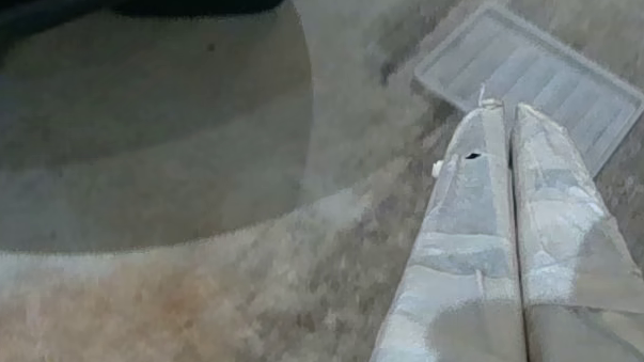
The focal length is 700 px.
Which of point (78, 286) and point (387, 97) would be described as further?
point (387, 97)

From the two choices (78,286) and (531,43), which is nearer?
(78,286)

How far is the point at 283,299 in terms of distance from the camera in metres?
0.750

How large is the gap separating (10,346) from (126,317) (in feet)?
0.356

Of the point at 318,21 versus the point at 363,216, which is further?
the point at 318,21

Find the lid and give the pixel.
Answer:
(530, 82)

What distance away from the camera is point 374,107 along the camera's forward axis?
0.873 m

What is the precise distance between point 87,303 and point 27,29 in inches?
17.05

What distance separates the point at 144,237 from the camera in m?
0.793

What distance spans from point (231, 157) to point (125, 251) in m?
0.155

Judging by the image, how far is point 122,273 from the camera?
77.4 centimetres

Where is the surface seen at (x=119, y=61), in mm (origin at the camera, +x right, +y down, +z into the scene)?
(-249, -151, 920)

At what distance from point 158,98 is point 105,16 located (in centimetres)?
15.9

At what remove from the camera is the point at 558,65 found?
897 mm

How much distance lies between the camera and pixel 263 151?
846mm

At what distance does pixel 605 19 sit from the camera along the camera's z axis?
3.097 ft

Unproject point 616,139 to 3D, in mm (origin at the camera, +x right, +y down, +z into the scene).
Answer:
(376, -53, 834)

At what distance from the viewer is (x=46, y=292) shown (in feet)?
2.515
